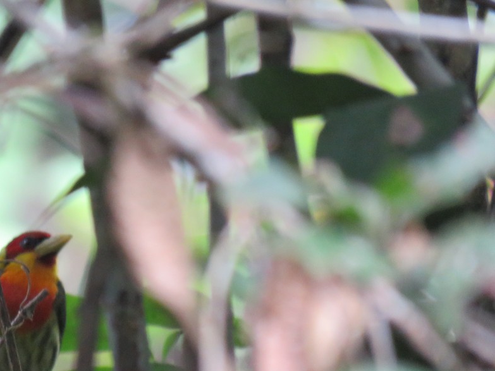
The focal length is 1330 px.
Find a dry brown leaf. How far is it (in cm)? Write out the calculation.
Pixel: (152, 218)
Endpoints: (126, 124), (188, 332)
Size in the image = sqrt((188 - 126)**2 + (332 - 124)**2) = 217 px
True size ~ 9.7 cm
Depth = focal length * true size / size in the image = 1330 * 9.7 / 217 = 59.5 cm
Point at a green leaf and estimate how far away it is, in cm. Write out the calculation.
Pixel: (291, 93)
Endpoints: (207, 96), (389, 93)
Size in the image = sqrt((389 - 207)**2 + (96 - 93)**2) = 182 px
True size ~ 9.8 cm
Depth = focal length * true size / size in the image = 1330 * 9.8 / 182 = 71.6 cm
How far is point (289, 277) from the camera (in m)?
0.570
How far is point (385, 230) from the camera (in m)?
0.558
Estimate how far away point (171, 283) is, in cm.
58.1
